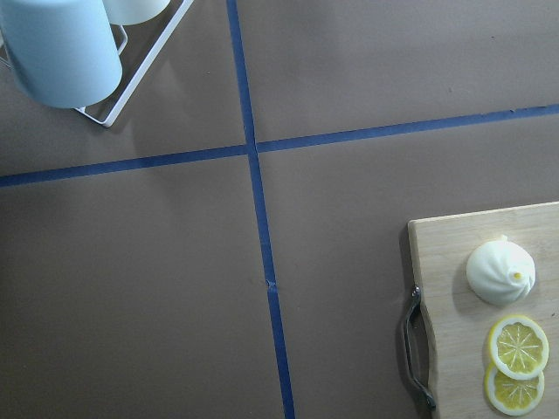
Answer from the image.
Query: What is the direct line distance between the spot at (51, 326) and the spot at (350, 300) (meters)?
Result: Approximately 0.283 meters.
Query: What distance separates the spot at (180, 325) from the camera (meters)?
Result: Depth: 0.385 meters.
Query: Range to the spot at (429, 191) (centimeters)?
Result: 40.3 centimeters.
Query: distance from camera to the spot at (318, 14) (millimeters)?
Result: The spot at (318, 14) sits about 404 millimeters away.
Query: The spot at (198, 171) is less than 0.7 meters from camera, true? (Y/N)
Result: Y
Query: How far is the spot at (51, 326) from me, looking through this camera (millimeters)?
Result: 378 millimeters from the camera.
